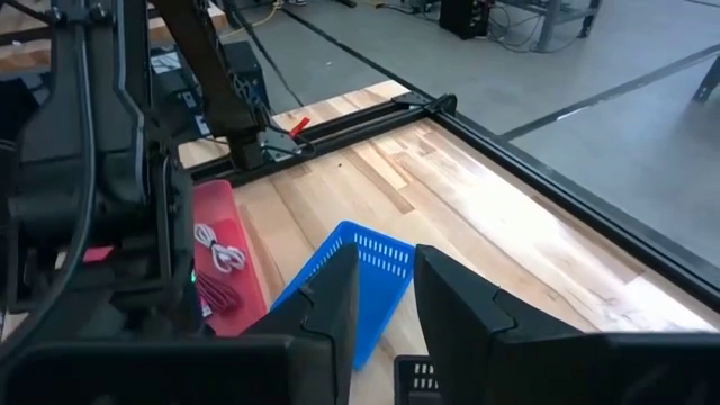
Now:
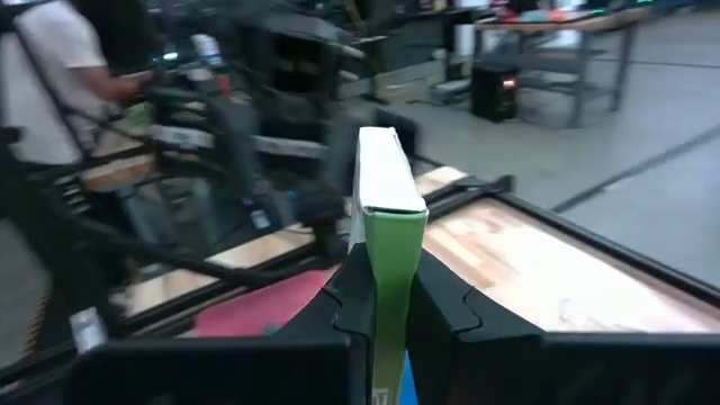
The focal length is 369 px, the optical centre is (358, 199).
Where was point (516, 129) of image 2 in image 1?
[483, 48]
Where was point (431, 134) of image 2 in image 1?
[394, 44]
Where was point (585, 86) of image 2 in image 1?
[559, 6]
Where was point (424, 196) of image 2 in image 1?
[362, 110]
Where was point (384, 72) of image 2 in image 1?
out of view
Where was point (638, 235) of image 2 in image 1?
[577, 166]
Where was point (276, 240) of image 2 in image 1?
[194, 148]
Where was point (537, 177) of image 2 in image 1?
[495, 100]
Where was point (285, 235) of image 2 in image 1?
[205, 144]
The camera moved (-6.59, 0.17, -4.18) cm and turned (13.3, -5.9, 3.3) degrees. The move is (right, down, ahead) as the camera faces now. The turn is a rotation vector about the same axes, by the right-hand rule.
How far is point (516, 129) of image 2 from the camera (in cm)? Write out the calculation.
In image 1: (483, 48)
Lens distortion: small
Without the rotation = (483, 48) rotated by (-13.3, 5.9, -3.3) degrees = (511, 129)
Disparity in x = 511 - 516 = -5 px, too small to triangulate
Depth by eye: about 334.9 cm
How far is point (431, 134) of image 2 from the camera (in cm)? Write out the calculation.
In image 1: (394, 44)
Lens distortion: small
Without the rotation = (394, 44) rotated by (-13.3, 5.9, -3.3) degrees = (423, 133)
Disparity in x = 423 - 431 = -8 px, too small to triangulate
Depth by eye: about 357.6 cm
